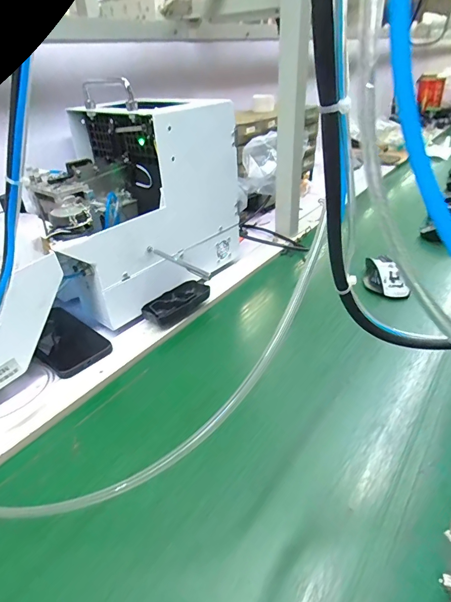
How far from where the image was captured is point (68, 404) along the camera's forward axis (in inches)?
17.71

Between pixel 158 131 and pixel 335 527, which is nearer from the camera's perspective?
pixel 335 527

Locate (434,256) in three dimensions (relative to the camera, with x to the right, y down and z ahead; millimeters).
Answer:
(422, -89, 772)

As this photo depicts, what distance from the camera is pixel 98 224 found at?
53.9 centimetres

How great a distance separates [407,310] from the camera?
615 mm

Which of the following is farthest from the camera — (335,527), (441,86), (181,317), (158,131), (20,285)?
(441,86)

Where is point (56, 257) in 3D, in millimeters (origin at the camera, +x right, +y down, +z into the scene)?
(-199, -51, 449)

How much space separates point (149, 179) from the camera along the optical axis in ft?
1.91

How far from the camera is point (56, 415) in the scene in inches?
17.28

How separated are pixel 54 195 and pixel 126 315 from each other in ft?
0.61

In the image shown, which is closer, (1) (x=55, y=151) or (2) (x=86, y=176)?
(2) (x=86, y=176)

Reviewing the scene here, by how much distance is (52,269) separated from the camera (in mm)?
452

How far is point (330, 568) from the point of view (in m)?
0.31

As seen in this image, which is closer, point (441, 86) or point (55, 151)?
point (55, 151)

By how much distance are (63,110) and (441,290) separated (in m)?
0.69

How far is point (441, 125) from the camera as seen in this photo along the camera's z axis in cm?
196.5

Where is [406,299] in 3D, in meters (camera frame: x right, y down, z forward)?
(0.291, -0.003, 0.615)

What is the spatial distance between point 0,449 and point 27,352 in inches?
4.34

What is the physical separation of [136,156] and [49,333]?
0.33 metres

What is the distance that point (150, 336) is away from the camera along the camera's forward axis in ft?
1.84

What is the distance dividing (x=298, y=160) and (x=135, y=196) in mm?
342

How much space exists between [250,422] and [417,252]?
54.6 cm

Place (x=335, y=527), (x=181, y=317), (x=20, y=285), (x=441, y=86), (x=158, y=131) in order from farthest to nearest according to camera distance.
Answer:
1. (x=441, y=86)
2. (x=181, y=317)
3. (x=158, y=131)
4. (x=20, y=285)
5. (x=335, y=527)
